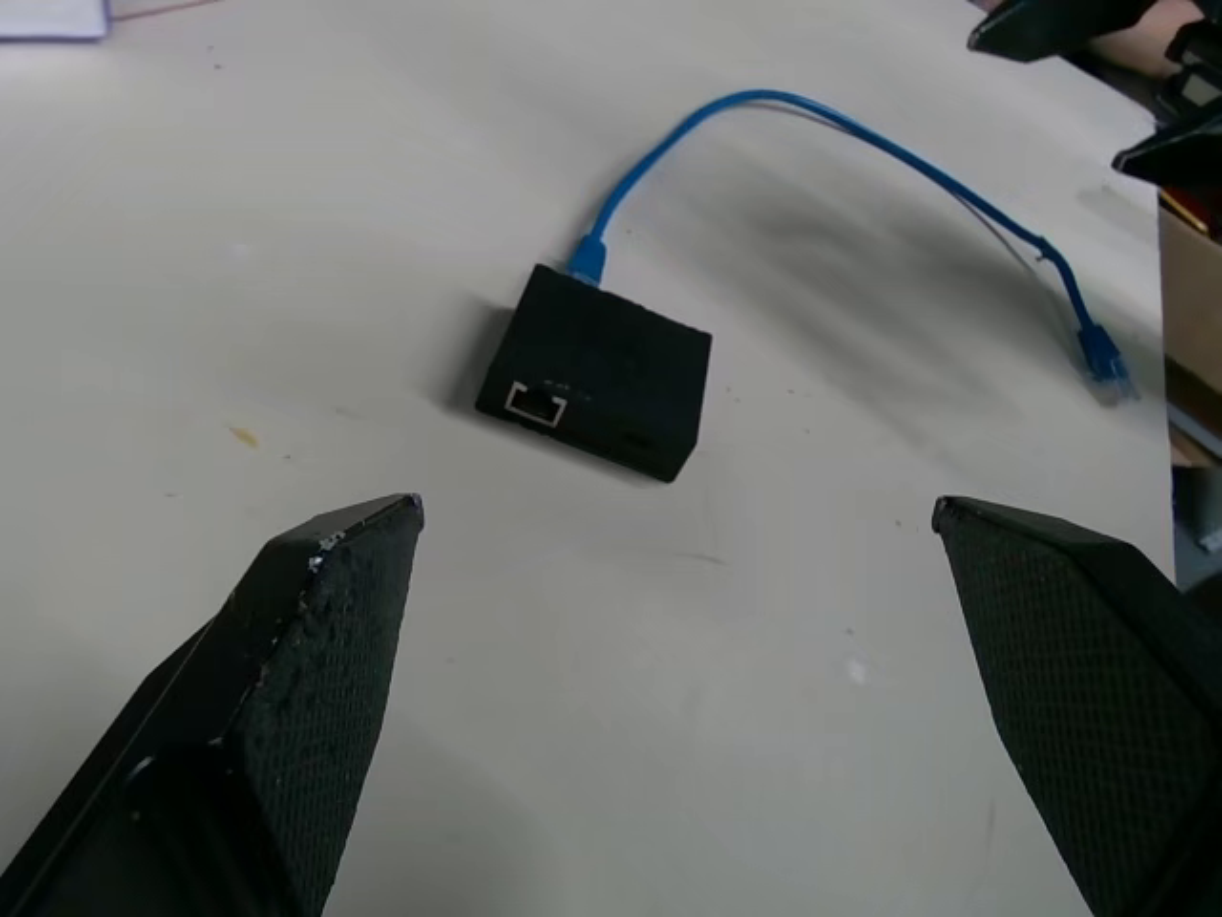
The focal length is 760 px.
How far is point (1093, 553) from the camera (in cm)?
7.4
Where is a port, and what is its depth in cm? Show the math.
Location: (537, 405)
Edge pixels: (508, 395), (561, 415)
Apparent size = √((561 - 508)² + (415 - 395)²) = 57 px
Physical size ≈ 1.4 cm
Distance from the camera = focal length × physical size / apparent size = 760 × 1.4 / 57 = 18.7 cm
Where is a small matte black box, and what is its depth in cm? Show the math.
Location: (592, 371)
Edge pixels: (504, 336), (699, 414)
Apparent size = √((699 - 504)² + (414 - 336)²) = 210 px
Physical size ≈ 5.3 cm
Distance from the camera = focal length × physical size / apparent size = 760 × 5.3 / 210 = 19.2 cm
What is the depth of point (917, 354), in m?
0.28
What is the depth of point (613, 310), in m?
0.21
